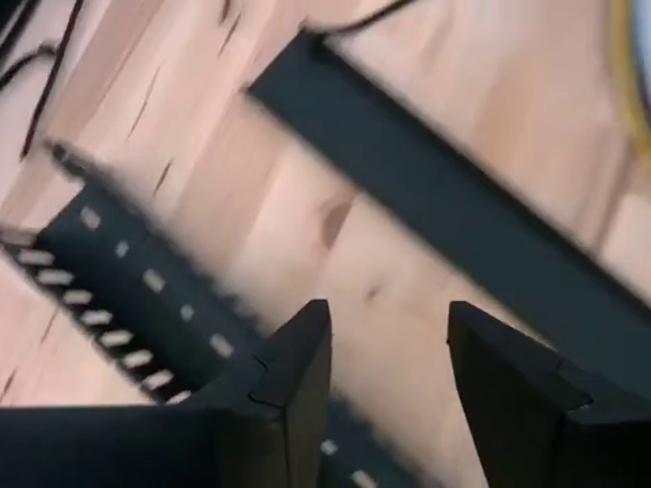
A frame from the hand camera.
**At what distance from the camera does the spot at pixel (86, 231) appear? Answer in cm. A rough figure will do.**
~24 centimetres.

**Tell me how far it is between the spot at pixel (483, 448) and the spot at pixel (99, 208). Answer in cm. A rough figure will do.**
~23 centimetres.

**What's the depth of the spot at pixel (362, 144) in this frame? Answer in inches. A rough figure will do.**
~9 inches.

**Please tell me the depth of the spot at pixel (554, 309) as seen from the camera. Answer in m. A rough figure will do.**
~0.22 metres.

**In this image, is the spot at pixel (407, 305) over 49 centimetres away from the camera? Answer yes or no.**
No.

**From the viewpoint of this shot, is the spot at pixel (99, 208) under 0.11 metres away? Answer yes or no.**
No.

